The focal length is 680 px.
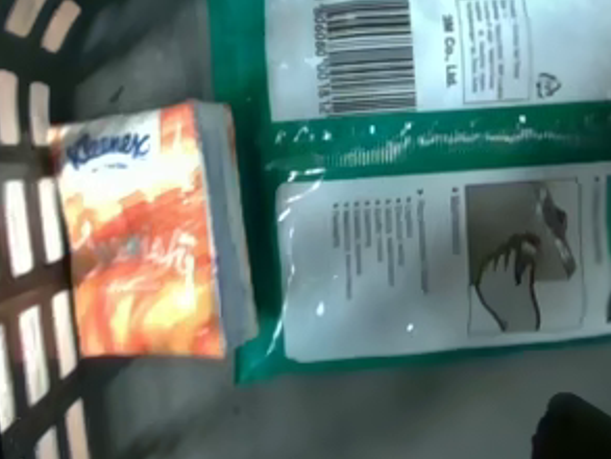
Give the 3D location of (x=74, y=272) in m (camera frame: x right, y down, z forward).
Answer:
(-0.071, 0.013, 0.204)

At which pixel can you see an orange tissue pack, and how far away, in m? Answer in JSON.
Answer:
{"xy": [149, 230], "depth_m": 0.195}

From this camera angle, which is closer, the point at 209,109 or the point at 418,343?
the point at 209,109

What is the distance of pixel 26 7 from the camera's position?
174 millimetres

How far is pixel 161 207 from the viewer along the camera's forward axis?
193mm

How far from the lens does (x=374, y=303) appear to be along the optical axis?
0.232m

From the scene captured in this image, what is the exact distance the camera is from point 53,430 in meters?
0.192

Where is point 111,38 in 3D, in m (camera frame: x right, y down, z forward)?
(-0.064, -0.063, 0.218)

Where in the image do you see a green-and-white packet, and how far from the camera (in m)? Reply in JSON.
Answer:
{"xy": [591, 153], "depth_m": 0.231}

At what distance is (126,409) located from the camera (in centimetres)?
23.5

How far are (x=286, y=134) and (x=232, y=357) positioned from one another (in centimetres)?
7.9

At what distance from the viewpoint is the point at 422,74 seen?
22.4 centimetres

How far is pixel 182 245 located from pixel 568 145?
132mm

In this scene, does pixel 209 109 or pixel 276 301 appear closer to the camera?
pixel 209 109

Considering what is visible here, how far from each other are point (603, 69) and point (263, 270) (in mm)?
131

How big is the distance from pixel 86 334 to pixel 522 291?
0.473 ft

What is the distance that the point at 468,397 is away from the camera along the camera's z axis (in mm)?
245

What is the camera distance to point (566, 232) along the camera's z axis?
23.4cm

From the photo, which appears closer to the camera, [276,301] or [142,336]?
[142,336]
